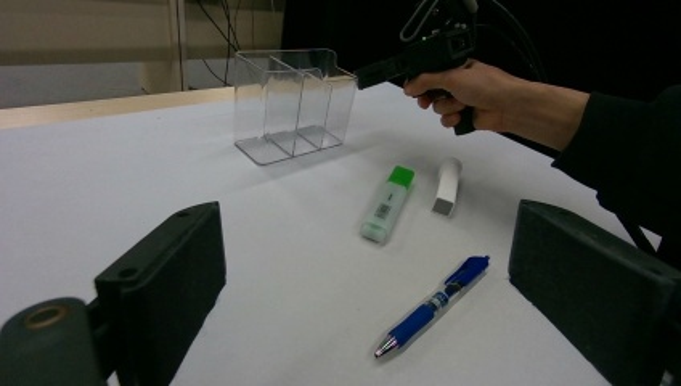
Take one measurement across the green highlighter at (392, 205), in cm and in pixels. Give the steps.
Real size ≈ 2.5 cm
Endpoints: (377, 198), (401, 210)
Size in pixels = √((401 − 377)² + (210 − 198)²) = 27 px
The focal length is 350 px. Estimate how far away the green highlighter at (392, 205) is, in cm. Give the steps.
Depth = focal length × real size / size in pixels = 350 × 2.5 / 27 = 32.4 cm
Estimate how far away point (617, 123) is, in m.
0.305
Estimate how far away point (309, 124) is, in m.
0.383
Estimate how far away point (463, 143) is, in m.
0.521
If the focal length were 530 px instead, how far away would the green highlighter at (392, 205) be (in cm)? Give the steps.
Depth = focal length × real size / size in pixels = 530 × 2.5 / 27 = 49.1 cm
